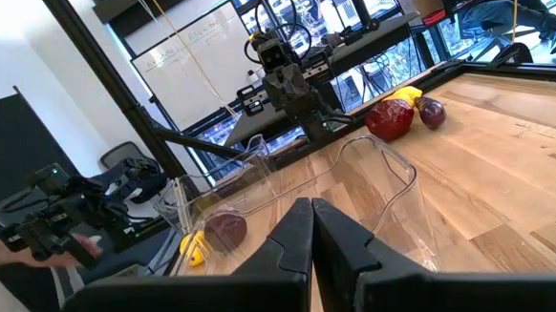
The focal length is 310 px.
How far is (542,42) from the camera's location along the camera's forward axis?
2.481 meters

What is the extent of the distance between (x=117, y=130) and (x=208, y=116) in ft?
3.388

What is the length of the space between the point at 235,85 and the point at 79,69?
1.628 metres

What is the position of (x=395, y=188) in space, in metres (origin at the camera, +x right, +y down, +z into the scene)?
(0.167, 0.046, 0.434)

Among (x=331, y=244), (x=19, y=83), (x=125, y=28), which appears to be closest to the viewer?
(x=331, y=244)

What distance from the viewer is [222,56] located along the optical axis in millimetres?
3233

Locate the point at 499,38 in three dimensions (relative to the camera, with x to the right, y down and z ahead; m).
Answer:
(1.865, -0.992, 2.554)

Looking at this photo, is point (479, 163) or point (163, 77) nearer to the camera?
point (479, 163)

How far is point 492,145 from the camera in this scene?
411 mm

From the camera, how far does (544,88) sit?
1.544ft

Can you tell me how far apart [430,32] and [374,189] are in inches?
100.47

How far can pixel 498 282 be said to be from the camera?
35 millimetres

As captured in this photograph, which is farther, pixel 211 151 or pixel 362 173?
pixel 211 151

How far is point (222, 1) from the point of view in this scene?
3.274 m

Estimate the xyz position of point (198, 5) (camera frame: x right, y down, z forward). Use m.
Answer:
(-0.851, -1.613, 3.339)

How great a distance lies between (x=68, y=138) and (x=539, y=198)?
3.636m

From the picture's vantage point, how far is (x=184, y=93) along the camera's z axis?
3318mm

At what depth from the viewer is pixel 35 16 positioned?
3.126m

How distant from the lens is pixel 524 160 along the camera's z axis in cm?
35.3

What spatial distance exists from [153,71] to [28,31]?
1271 millimetres

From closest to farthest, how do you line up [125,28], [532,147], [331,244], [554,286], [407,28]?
1. [554,286]
2. [331,244]
3. [532,147]
4. [407,28]
5. [125,28]

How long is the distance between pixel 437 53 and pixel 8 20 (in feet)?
13.055
